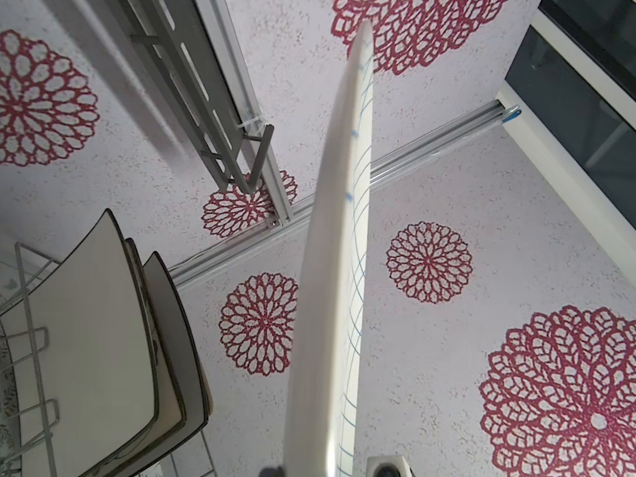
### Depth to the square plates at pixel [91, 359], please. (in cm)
34.5 cm

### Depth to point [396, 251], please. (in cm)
82.0 cm

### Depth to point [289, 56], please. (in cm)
54.0 cm

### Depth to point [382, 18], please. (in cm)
56.5 cm

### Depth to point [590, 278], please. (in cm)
75.5 cm

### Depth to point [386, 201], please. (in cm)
86.8 cm

